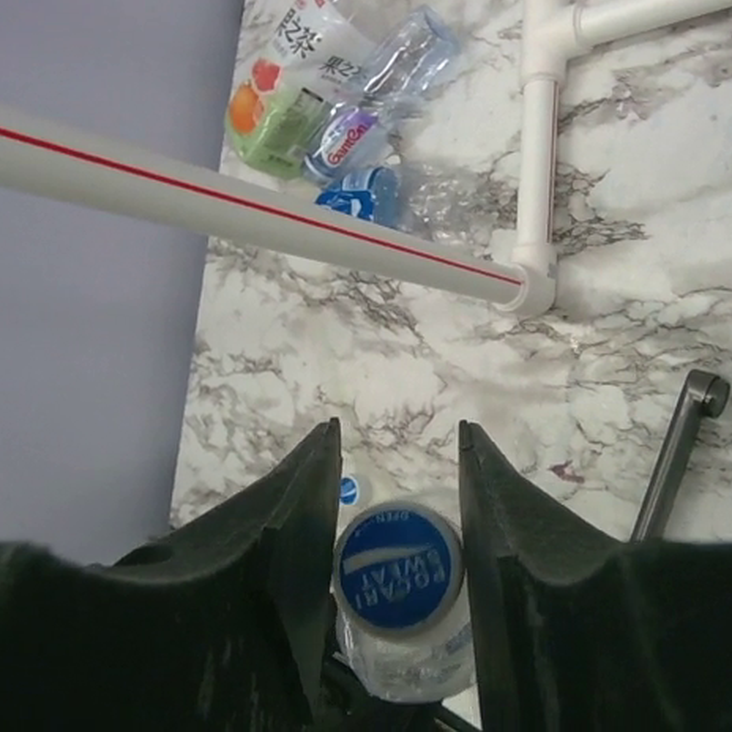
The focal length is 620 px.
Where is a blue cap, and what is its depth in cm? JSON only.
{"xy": [399, 573], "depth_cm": 12.9}
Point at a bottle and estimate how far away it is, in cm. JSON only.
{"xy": [403, 628], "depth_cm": 12.5}
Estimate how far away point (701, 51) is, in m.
0.394
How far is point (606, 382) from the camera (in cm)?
42.0
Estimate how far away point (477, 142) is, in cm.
50.6
